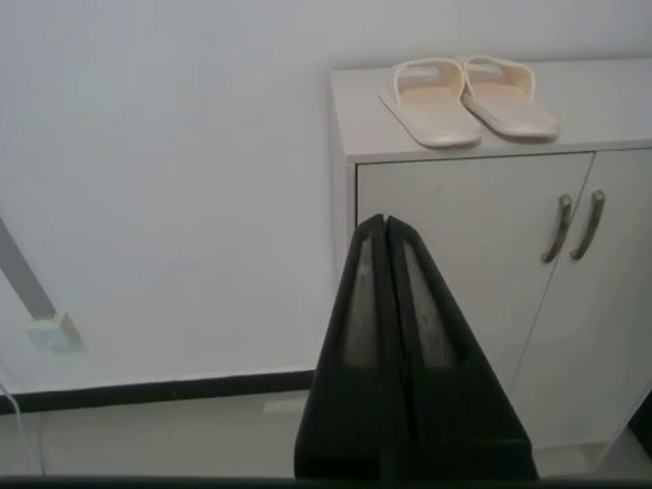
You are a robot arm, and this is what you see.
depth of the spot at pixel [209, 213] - 86.2 cm
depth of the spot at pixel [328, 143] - 79.6 cm
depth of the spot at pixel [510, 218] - 53.5 cm
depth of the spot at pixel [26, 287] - 91.3 cm
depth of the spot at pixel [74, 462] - 106.8 cm
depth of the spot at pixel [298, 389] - 117.4 cm
